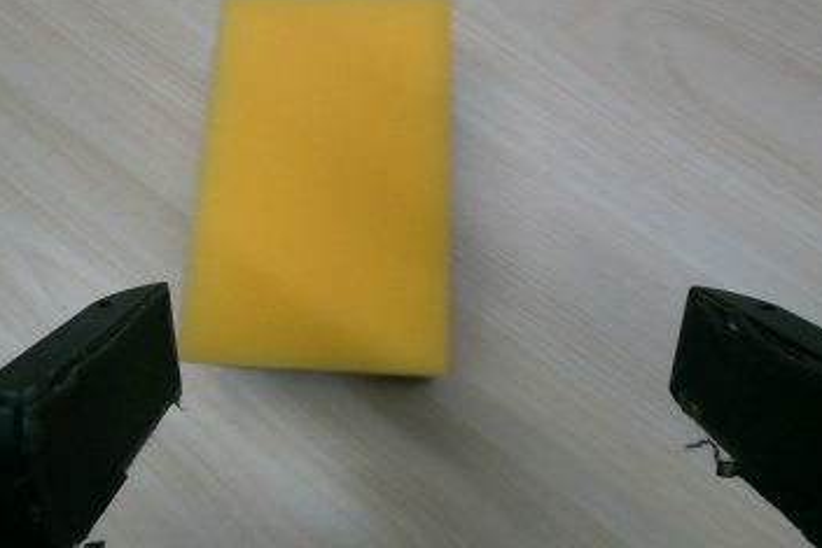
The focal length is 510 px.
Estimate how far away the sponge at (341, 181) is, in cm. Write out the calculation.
True span ≈ 6.5 cm
Opposite edges: (198, 180), (446, 183)
Span in pixels = sqrt((446 - 198)^2 + (183 - 180)^2) = 248 px
Distance from the camera = focal length * true span / span in pixels = 510 * 6.5 / 248 = 13.4 cm
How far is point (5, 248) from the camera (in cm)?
17.4
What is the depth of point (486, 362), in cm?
15.6
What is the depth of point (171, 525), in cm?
15.1
